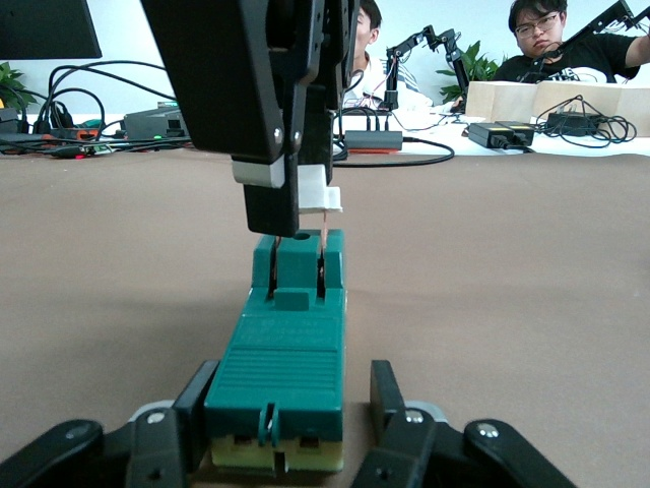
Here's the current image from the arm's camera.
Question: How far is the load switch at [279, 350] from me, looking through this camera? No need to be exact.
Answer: 145 millimetres

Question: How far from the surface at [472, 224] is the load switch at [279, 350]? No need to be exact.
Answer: 244 millimetres

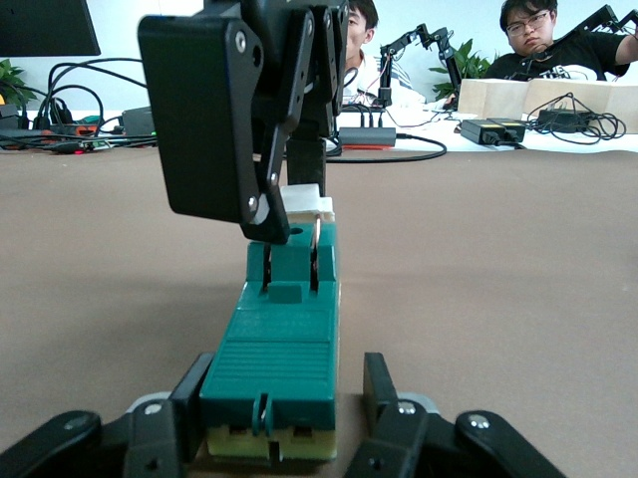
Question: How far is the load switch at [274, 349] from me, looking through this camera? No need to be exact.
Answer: 142 millimetres

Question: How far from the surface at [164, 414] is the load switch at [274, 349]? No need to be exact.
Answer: 44 millimetres

